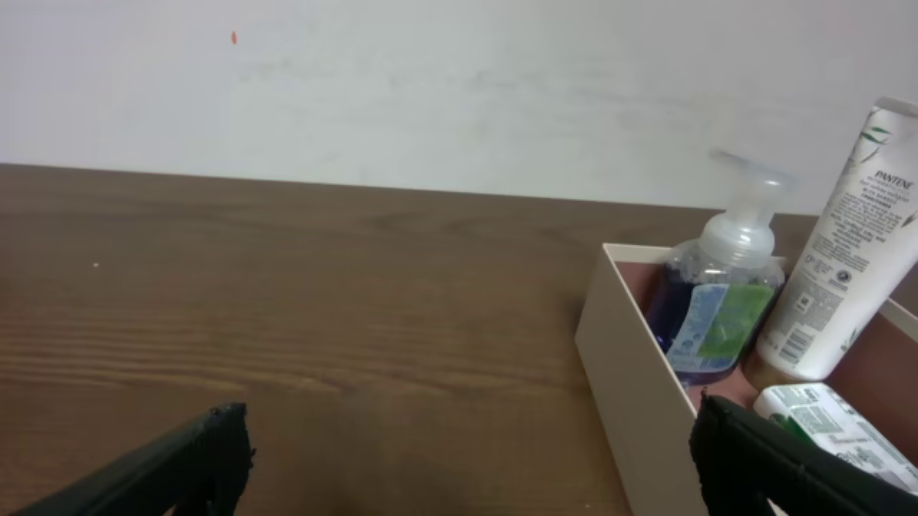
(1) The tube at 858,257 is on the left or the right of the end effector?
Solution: right
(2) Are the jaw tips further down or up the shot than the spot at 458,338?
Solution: down
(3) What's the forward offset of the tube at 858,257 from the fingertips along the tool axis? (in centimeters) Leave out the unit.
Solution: 18.4
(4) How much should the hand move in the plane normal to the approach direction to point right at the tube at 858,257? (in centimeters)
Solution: 24.3 right, then 5.1 down
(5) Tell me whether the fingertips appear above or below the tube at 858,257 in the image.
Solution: below
